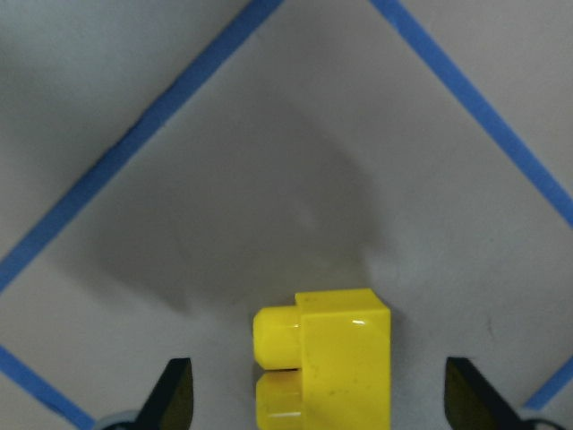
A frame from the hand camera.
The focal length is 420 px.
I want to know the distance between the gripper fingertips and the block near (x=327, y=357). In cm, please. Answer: 1.6
